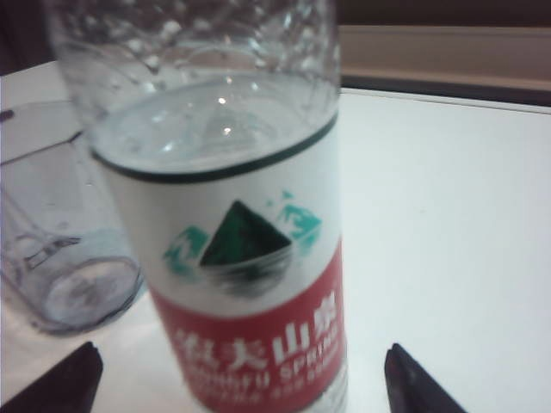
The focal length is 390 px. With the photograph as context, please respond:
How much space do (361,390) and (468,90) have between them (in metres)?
0.395

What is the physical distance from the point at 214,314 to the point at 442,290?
154 millimetres

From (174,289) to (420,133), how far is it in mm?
327

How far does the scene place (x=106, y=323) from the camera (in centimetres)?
21.1

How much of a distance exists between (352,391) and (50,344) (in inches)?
6.08

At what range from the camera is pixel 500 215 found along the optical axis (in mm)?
260

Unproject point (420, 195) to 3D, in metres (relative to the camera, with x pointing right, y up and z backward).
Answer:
(0.102, 0.007, -0.287)

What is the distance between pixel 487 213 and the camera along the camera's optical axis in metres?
0.263

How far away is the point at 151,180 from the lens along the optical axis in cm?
8.0

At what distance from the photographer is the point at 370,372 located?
176 millimetres

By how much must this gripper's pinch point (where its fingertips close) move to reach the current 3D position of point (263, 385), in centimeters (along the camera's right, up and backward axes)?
(0.4, -1.6, -1.9)

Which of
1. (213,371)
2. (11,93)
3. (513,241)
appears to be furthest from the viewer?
(11,93)

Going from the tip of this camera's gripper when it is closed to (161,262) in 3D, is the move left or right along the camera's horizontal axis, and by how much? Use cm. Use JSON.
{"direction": "left", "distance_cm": 2.0}

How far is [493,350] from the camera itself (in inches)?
7.09

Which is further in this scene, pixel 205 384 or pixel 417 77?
pixel 417 77

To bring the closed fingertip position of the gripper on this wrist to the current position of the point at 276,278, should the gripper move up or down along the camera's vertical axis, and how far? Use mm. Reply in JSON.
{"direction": "up", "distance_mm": 19}

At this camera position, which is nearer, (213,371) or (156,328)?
(213,371)

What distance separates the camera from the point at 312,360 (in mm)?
119

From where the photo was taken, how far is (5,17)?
727 millimetres

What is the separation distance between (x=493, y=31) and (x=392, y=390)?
18.97 inches

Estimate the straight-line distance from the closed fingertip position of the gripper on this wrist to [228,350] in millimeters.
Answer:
11

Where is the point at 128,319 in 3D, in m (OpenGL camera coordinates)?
(-0.082, -0.062, -0.214)

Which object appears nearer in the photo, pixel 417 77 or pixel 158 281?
pixel 158 281

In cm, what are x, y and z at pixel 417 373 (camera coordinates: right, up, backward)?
(3.0, -3.7, -8.7)

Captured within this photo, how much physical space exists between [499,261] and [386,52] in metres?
0.371

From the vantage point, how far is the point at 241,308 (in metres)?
0.097

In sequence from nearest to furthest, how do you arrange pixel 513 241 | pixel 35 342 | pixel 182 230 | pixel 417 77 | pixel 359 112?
pixel 182 230 < pixel 35 342 < pixel 513 241 < pixel 359 112 < pixel 417 77
